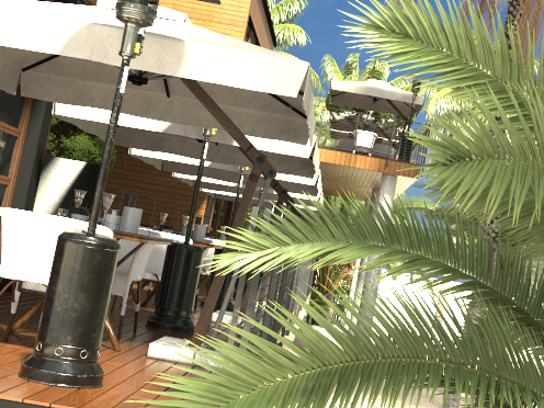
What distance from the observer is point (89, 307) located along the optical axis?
488 cm

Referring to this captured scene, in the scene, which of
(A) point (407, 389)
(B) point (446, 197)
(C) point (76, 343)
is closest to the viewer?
(A) point (407, 389)

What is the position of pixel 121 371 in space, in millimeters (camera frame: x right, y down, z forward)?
(-828, 926, 5594)

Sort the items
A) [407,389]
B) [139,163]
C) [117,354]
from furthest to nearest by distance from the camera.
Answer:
[139,163], [117,354], [407,389]

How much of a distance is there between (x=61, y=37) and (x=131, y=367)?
1918 millimetres

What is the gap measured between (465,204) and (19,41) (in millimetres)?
2657

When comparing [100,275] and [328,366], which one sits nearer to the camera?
[328,366]

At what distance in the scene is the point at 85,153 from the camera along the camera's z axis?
16.9m

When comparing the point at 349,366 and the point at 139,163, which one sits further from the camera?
the point at 139,163

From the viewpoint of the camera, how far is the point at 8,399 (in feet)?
14.3

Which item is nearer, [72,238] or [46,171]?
[72,238]

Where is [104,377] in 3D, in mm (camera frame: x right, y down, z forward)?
(-865, 906, 5275)

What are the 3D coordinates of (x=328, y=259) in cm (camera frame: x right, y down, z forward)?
(25, 24, 426)

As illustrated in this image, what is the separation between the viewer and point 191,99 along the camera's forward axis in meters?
7.91

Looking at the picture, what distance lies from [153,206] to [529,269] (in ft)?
62.1

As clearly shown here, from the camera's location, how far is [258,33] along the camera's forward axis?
2570 centimetres

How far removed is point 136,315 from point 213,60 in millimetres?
2714

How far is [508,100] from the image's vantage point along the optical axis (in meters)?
3.78

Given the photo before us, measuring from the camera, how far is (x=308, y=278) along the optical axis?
1850 centimetres

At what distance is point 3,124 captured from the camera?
29.0ft

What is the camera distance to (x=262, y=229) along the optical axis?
455cm

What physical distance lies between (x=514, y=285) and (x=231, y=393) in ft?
5.63

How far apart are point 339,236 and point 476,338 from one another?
1.23 meters
